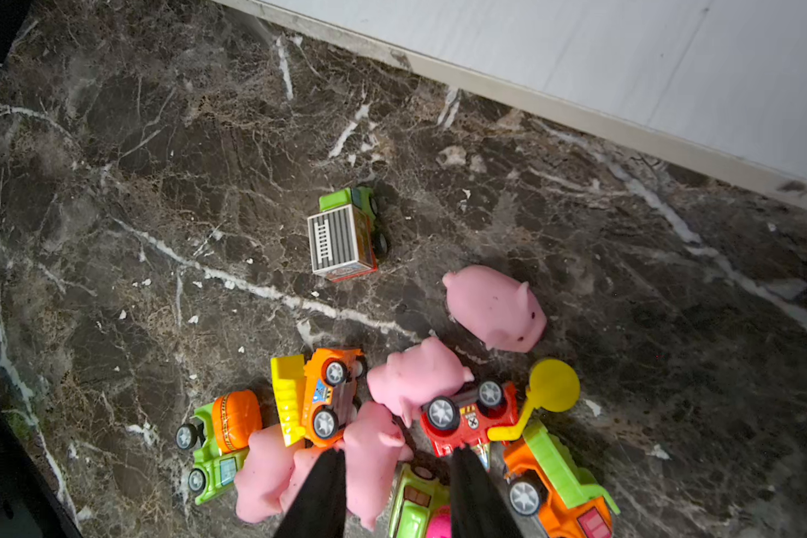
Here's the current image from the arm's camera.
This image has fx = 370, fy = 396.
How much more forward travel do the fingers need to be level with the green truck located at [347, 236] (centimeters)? Roughly 10.4 cm ahead of the tips.
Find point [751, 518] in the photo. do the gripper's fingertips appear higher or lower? In the photo, the gripper's fingertips appear higher than point [751, 518].
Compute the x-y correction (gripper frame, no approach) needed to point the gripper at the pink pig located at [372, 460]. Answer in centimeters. Move 1.0 cm left and 6.7 cm down.
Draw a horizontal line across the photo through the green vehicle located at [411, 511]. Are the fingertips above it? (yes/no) Yes.
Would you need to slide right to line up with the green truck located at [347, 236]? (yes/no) no
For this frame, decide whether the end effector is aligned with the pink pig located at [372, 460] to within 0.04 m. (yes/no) no
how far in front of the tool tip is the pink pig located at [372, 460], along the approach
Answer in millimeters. Looks like 49 mm.
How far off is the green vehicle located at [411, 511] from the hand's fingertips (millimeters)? Distance is 86 mm.
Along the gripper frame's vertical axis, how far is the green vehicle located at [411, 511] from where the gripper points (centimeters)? You'd move 7.9 cm down.
